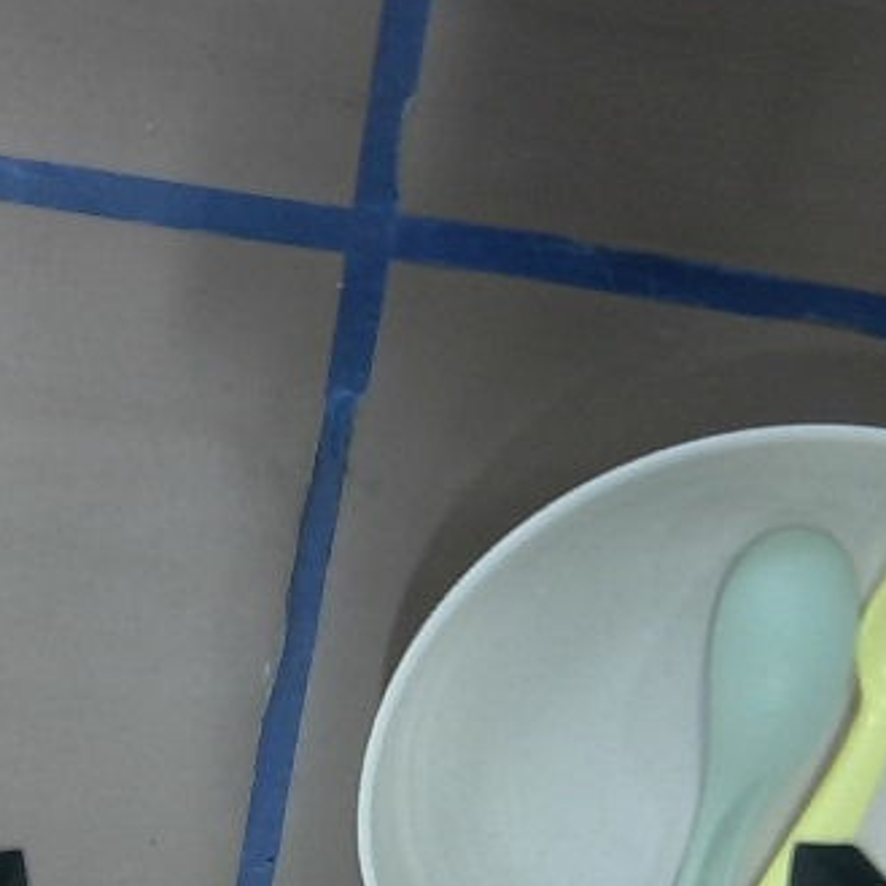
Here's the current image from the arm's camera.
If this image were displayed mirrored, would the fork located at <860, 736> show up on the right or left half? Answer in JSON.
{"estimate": "left"}
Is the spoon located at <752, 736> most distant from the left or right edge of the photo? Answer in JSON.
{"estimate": "left"}
